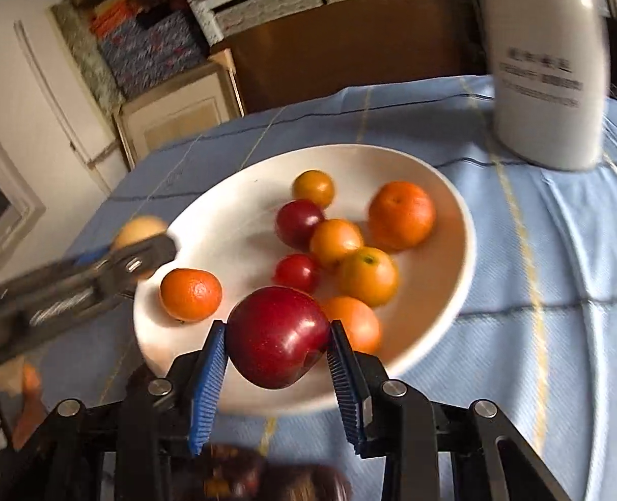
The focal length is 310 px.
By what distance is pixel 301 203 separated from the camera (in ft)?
0.76

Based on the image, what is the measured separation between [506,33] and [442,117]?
15.7cm

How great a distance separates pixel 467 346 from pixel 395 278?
6.1 cm

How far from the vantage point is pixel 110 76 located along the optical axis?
113.0 cm

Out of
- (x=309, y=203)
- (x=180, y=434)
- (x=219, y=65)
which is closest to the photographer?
(x=180, y=434)

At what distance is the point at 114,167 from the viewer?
1252 millimetres

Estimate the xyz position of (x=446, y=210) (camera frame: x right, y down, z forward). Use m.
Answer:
(0.097, -0.027, 0.203)

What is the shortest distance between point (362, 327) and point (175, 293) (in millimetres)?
125

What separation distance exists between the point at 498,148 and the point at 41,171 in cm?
144.4

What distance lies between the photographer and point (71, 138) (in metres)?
1.01

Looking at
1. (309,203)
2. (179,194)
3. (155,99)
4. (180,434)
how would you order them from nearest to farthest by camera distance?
(180,434) → (309,203) → (179,194) → (155,99)

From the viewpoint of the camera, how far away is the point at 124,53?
1049 millimetres

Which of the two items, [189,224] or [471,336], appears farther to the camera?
[189,224]

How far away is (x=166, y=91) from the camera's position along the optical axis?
1.05 m

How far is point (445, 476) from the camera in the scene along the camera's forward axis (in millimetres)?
113

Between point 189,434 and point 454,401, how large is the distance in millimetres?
141

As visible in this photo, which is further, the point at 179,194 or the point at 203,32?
the point at 203,32

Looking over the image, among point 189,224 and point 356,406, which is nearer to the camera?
point 356,406

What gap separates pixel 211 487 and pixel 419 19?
3.688ft

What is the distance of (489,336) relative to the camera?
0.528 ft

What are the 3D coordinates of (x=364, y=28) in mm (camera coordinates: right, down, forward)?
(198, -711, 815)

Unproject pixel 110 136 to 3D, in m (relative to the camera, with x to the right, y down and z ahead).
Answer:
(-0.927, -0.547, 1.201)

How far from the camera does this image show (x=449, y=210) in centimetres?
20.0
